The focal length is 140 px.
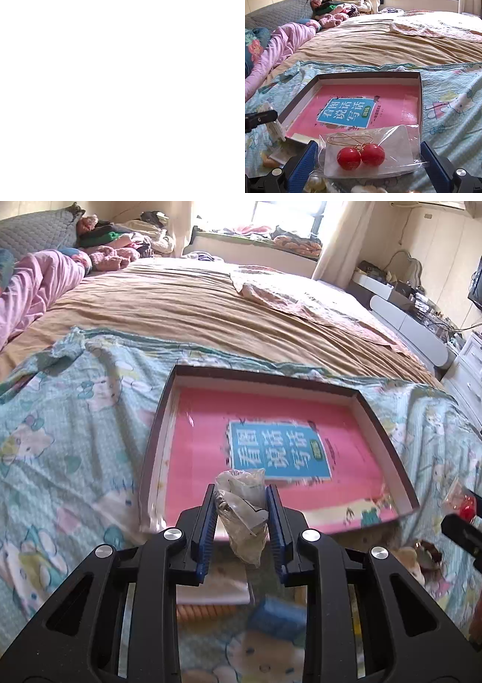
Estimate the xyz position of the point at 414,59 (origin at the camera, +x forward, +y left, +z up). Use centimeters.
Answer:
(44.5, -17.0, 12.7)

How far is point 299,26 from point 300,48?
0.225 meters

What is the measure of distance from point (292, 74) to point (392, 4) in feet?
8.191

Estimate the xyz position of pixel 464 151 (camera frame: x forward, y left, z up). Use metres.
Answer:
(0.169, -0.159, -0.085)

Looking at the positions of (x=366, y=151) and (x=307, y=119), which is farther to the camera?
(x=307, y=119)

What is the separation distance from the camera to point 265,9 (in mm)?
1167

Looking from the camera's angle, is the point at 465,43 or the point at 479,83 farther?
the point at 465,43

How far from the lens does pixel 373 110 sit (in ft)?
0.960

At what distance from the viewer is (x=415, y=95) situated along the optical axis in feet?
1.003

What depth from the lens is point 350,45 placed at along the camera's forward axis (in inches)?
26.88

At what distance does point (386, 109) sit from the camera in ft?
0.943

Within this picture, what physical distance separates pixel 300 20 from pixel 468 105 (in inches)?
56.33

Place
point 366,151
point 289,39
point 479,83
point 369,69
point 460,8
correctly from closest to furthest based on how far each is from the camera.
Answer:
1. point 366,151
2. point 479,83
3. point 369,69
4. point 289,39
5. point 460,8

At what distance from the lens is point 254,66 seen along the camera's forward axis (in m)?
0.572

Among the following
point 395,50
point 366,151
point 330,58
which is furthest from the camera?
point 330,58

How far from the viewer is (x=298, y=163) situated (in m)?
0.080

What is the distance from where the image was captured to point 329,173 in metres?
0.102

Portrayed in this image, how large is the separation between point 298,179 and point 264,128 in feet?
1.195

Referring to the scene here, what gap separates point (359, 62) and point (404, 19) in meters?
0.786

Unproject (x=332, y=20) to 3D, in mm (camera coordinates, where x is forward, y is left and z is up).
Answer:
(1330, 334, 813)

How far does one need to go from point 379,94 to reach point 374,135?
8.67 inches

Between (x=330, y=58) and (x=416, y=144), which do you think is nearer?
(x=416, y=144)

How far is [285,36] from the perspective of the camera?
2.775 feet
